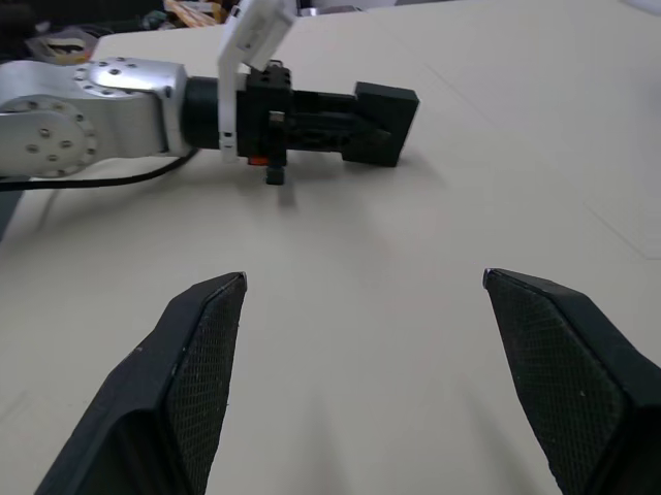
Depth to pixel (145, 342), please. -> It's about 0.067 meters away.
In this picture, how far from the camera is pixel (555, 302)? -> Estimated at 0.075 meters.
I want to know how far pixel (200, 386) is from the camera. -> About 0.069 meters from the camera.
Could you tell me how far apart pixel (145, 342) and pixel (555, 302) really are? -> 0.073 meters
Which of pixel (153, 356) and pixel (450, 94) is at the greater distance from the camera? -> My answer is pixel (450, 94).
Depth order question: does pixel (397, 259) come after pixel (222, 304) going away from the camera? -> Yes.
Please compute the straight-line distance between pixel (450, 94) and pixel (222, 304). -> I get 0.439 meters.
